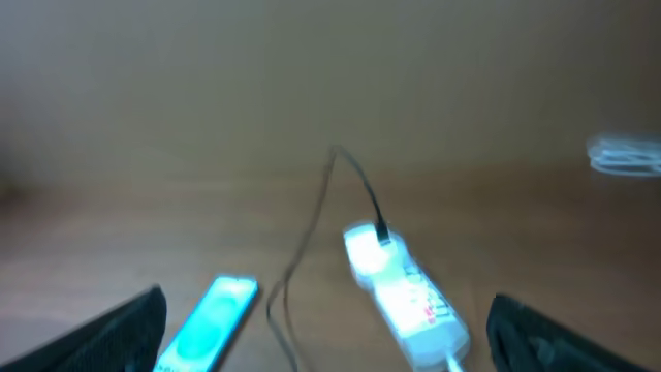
Can you see if the white plug at (428, 327) is left of the fingertips? Return JSON. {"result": false}
Measure how far the phone is from the gripper's fingertips. (Unit: cm) Round it. Return JSON. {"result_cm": 35}
Up or down in my own frame, to aim at the white plug at (428, 327)? Return JSON. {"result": "down"}
depth of the white plug at (428, 327)
(Unit: cm) Round it. Return JSON. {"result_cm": 34}
